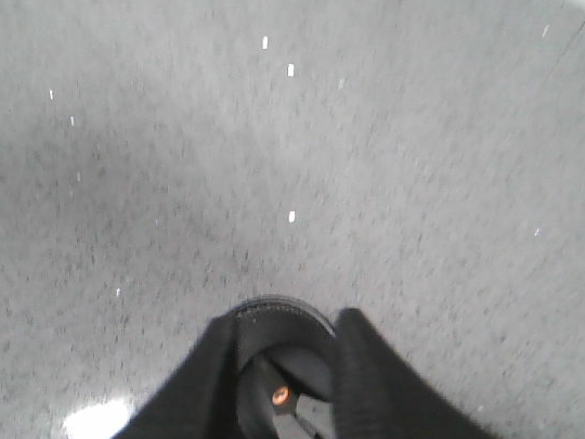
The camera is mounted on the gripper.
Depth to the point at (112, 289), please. The camera is 43.4 centimeters from the point at (112, 289).
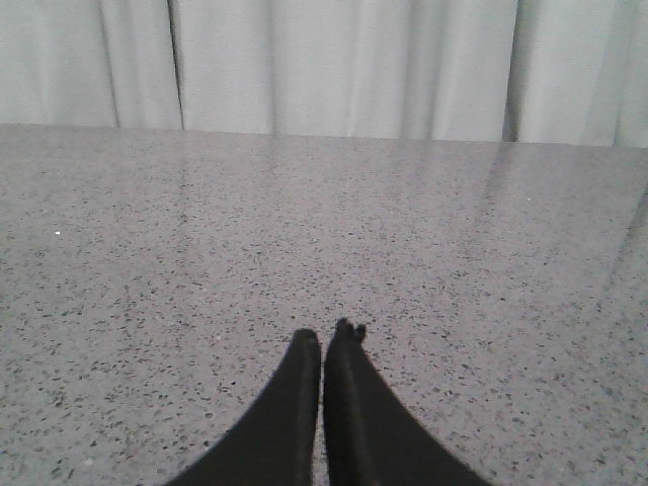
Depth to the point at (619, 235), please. The camera is 39.7 centimeters from the point at (619, 235).
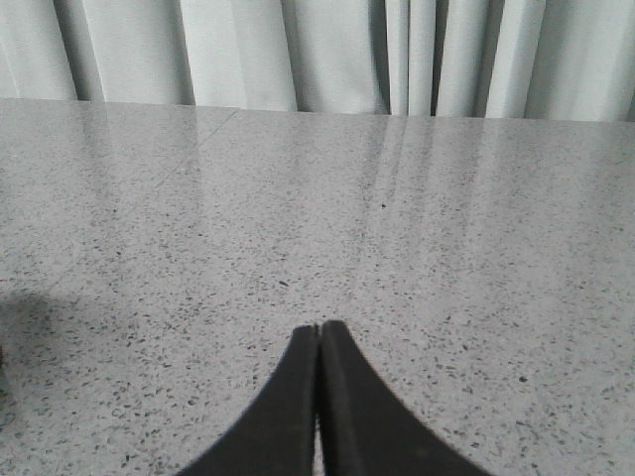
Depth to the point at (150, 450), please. The camera is 17.7 centimeters from the point at (150, 450).
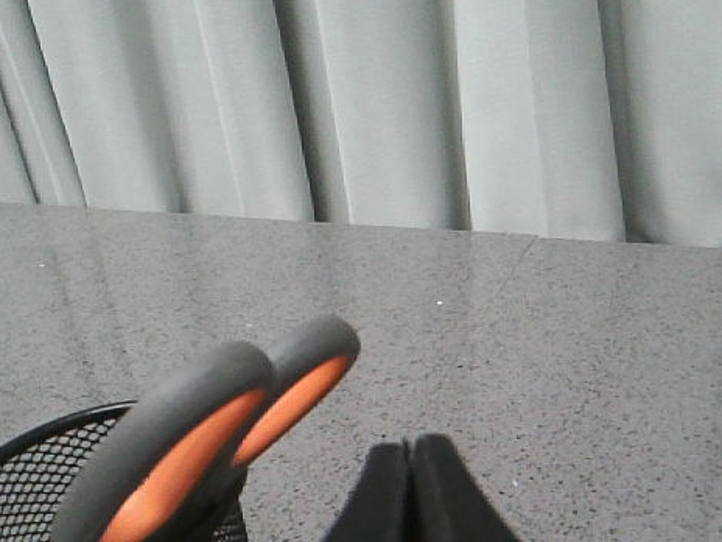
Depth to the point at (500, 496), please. The camera is 34.1 centimeters from the point at (500, 496).
